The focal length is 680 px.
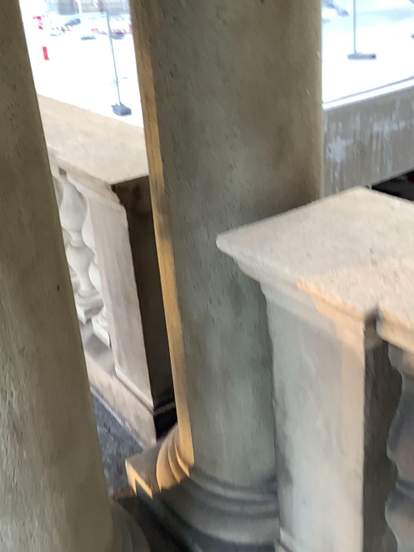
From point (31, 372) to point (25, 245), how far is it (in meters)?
0.25

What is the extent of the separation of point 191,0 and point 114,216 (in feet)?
2.75

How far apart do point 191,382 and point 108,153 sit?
0.71m

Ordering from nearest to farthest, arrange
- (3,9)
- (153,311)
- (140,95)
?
(3,9)
(140,95)
(153,311)

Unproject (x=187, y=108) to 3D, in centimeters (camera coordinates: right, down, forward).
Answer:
(-4, -35, 138)

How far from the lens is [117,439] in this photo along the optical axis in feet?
7.57

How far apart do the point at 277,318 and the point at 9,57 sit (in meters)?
0.73

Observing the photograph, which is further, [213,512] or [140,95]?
[213,512]

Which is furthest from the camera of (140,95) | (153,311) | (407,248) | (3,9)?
(153,311)

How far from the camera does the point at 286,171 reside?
1458 mm

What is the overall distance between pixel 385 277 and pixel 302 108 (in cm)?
48

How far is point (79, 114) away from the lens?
2.18m

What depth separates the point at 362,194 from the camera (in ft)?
4.71

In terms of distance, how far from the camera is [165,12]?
4.28 feet

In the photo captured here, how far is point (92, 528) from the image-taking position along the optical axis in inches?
60.0

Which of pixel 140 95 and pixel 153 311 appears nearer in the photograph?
pixel 140 95

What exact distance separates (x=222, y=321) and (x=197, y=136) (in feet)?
1.44

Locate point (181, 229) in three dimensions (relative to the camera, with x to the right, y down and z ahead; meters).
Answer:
(-0.06, -0.11, 1.53)

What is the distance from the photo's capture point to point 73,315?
1.33 metres

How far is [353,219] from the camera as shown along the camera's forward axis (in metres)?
1.33

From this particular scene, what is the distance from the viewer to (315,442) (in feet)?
4.66

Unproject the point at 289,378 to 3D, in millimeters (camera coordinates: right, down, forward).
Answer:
(172, 213, 1435)
